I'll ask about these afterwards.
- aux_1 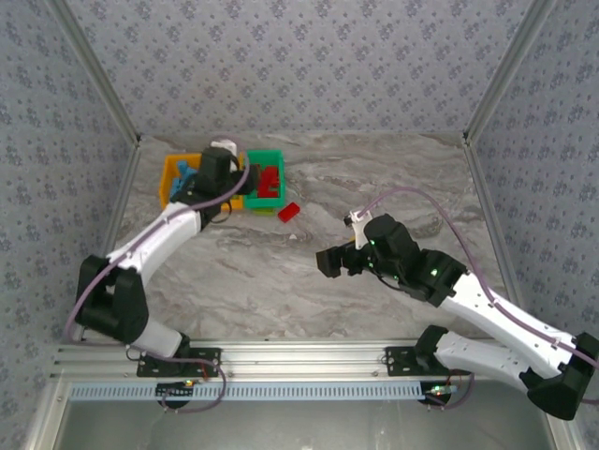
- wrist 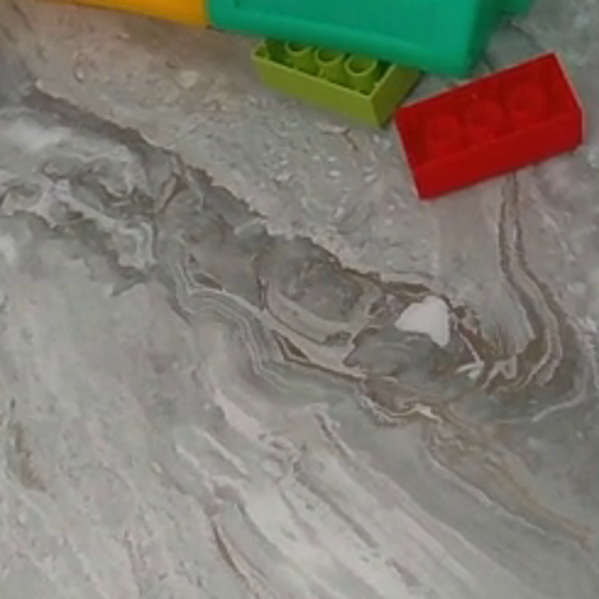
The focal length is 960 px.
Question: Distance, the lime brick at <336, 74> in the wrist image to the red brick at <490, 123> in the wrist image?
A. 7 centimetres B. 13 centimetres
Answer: A.

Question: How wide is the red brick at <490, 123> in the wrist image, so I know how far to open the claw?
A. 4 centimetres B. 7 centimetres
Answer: A.

